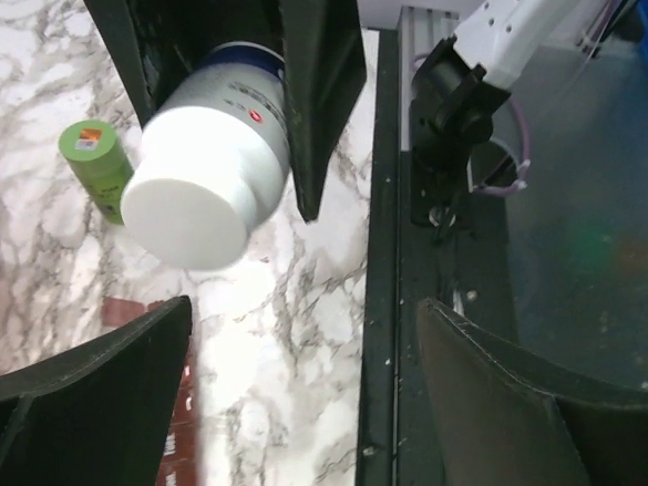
The camera is separated from the white cap near (186,217) by 127 mm.
The camera is separated from the spot at pixel (410,45) by 661 mm.
The camera is separated from the spot at pixel (17,277) by 430 mm.
The camera is separated from the spot at pixel (592,164) by 568 mm.
The camera is separated from the spot at pixel (442,396) by 121 mm.
The camera is separated from the spot at pixel (156,313) by 126 mm.
The range from the camera to the spot at pixel (115,471) is 96 mm.
